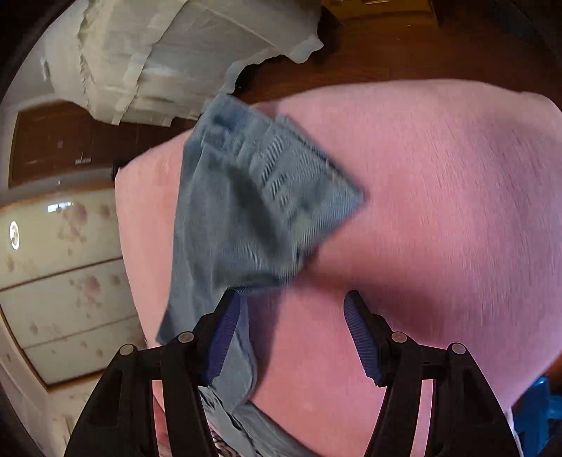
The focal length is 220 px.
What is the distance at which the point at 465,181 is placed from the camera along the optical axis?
0.086 metres

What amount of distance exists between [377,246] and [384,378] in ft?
0.268

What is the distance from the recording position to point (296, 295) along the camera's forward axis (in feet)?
0.556

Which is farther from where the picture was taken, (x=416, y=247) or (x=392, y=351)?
(x=416, y=247)

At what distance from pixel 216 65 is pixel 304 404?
1.176 meters

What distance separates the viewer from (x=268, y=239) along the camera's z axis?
164mm

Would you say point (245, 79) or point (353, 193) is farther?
point (245, 79)

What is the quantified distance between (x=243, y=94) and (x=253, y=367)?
49.35 inches

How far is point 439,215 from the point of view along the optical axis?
99 millimetres

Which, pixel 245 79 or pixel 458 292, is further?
pixel 245 79

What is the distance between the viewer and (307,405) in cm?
18.0

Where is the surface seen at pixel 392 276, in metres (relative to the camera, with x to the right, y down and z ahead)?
(0.067, 0.024, 0.121)

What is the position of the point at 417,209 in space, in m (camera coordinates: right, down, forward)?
(0.077, -0.017, 0.108)

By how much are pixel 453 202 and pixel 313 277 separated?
11.0cm

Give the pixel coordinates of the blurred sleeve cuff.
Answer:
(260,197)

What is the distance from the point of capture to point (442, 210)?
0.322 ft

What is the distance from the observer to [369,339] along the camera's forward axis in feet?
0.272

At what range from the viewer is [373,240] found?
0.127m
